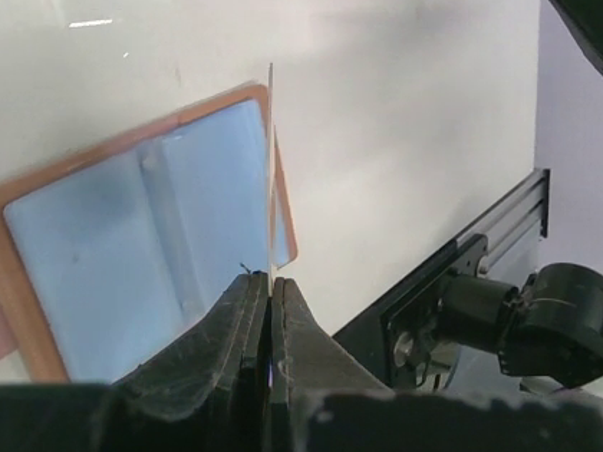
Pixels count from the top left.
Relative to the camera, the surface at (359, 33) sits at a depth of 36.0 cm.
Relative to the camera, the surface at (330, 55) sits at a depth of 34.0 cm.
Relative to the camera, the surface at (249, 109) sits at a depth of 28.7 cm.
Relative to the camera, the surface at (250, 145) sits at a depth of 29.2 cm.
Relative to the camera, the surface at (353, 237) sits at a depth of 39.1 cm.
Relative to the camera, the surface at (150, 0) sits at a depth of 23.7 cm.
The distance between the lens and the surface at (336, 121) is 35.4 cm.
